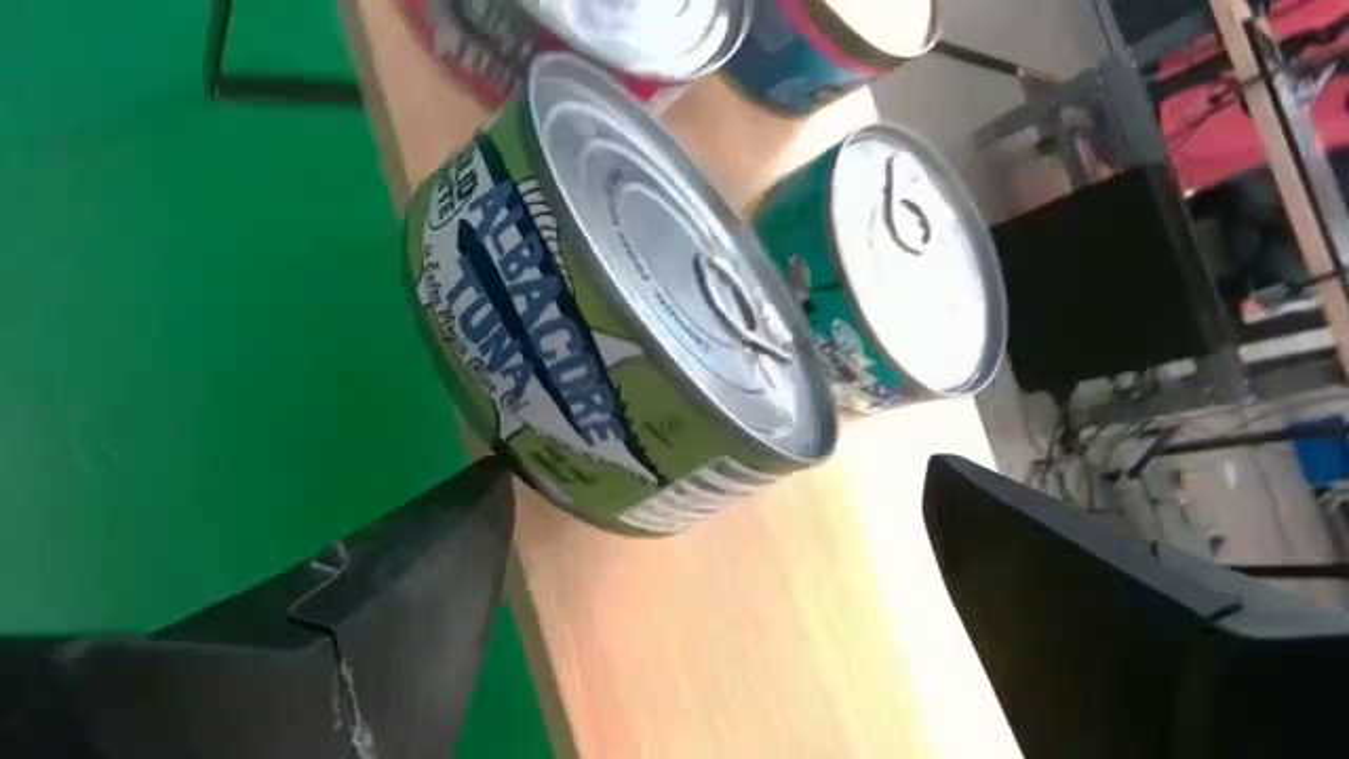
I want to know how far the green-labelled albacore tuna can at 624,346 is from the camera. around 0.09 metres
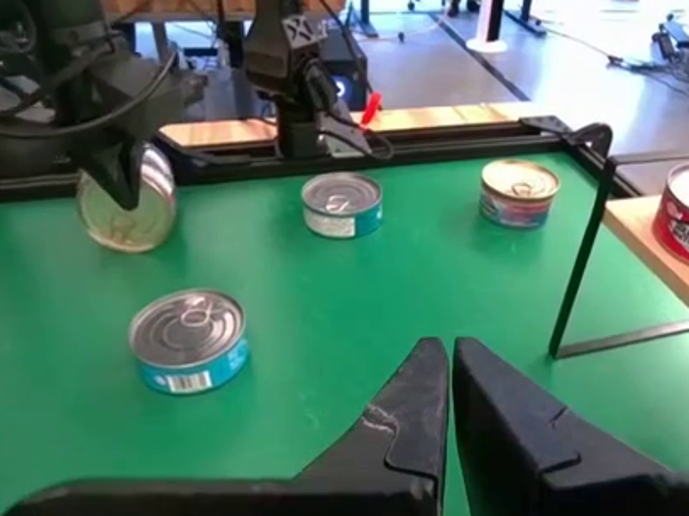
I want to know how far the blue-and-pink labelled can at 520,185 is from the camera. around 0.60 metres
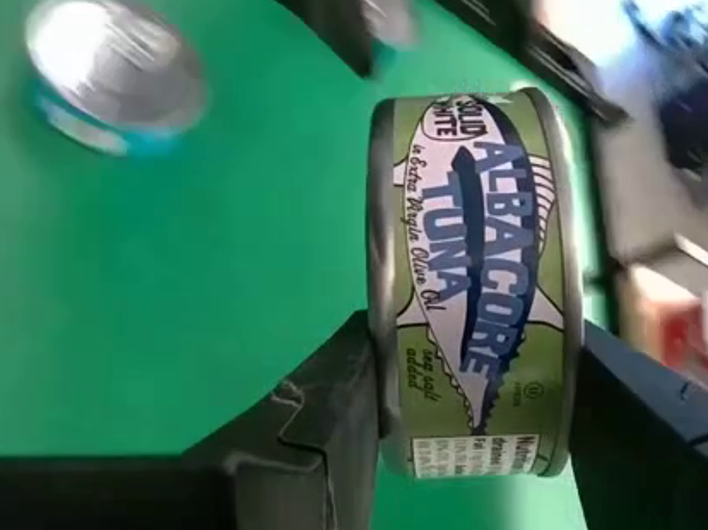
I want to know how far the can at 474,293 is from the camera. around 0.09 metres
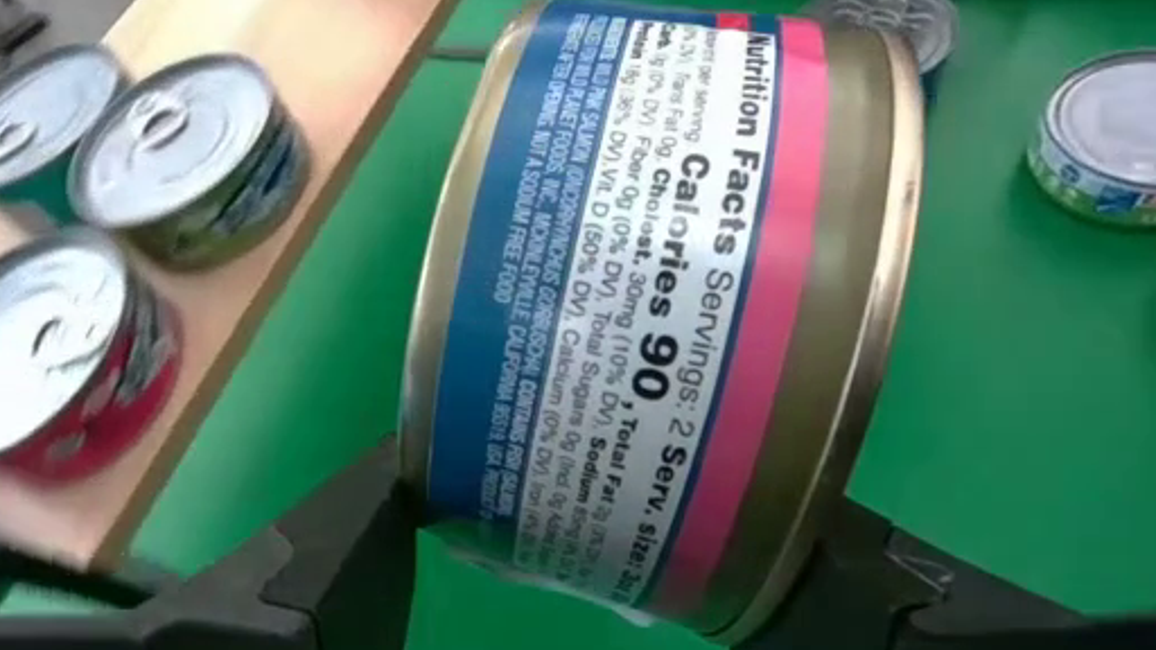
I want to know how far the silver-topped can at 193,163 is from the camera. around 0.26 metres
